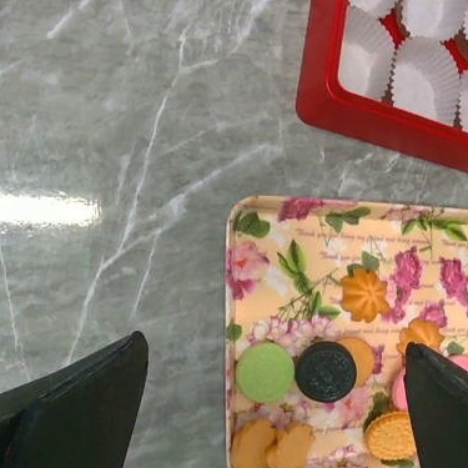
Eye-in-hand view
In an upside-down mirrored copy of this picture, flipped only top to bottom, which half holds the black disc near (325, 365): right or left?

Right

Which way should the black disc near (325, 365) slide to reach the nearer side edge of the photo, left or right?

Right

